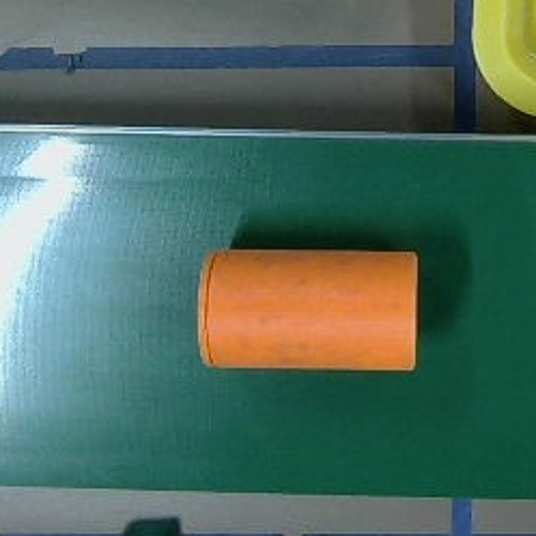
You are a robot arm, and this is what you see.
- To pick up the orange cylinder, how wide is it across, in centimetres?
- approx. 4.3 cm
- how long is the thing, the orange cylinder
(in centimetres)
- approx. 8.0 cm
